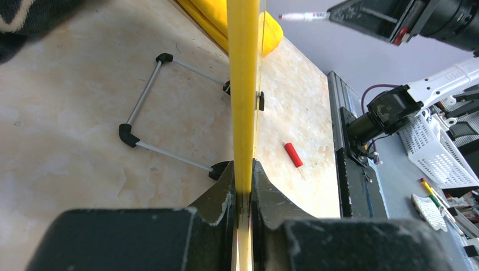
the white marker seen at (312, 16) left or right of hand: Right.
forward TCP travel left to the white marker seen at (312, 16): 22.8 cm.
